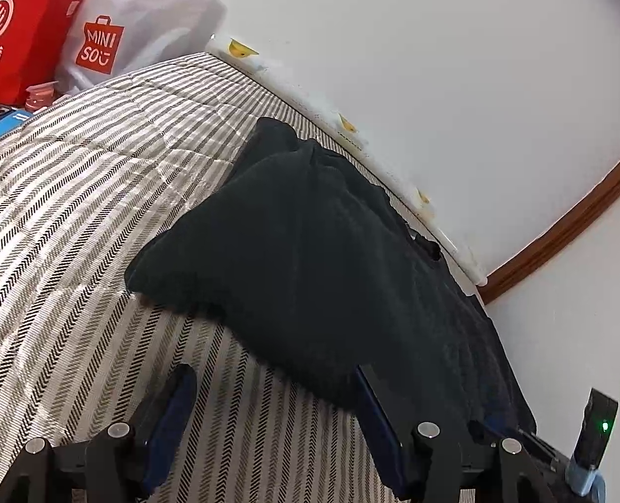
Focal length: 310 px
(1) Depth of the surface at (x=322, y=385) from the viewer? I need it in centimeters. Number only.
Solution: 15.1
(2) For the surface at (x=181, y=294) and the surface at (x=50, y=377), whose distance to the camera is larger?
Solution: surface at (x=181, y=294)
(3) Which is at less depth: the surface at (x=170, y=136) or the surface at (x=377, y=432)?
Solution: surface at (x=377, y=432)
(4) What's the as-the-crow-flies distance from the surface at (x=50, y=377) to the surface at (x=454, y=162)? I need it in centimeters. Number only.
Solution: 75.1
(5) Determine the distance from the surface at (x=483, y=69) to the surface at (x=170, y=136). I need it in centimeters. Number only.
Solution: 63.2
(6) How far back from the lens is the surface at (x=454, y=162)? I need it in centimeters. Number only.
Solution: 63.5
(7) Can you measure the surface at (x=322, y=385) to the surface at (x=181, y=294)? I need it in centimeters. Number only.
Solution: 8.6
